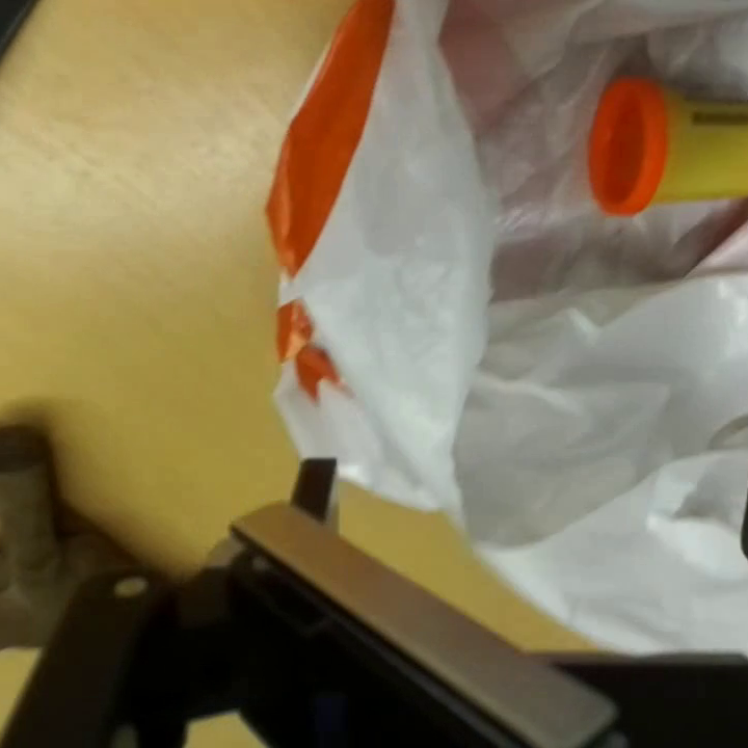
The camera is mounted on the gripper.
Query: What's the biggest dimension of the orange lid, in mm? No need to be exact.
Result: 50 mm
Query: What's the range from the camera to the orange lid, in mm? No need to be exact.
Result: 297 mm
